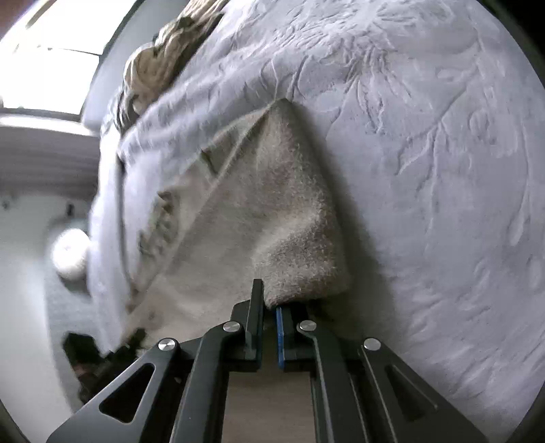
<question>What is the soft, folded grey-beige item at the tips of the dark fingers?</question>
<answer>It is a piece of cloth.</answer>
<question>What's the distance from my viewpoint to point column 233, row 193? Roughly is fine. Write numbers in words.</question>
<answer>One hundred seventy-one millimetres.</answer>
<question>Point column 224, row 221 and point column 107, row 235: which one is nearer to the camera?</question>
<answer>Point column 224, row 221.</answer>
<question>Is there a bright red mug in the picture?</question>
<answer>No, there isn't.</answer>
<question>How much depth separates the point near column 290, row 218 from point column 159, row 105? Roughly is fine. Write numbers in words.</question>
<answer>One hundred thirty-nine millimetres.</answer>
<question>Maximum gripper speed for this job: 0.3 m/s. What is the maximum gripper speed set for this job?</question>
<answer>0.3 m/s</answer>
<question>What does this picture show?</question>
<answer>Dark gripper fingers reach toward a crumpled grey-beige cloth on a wrinkled, light grey fabric surface.</answer>
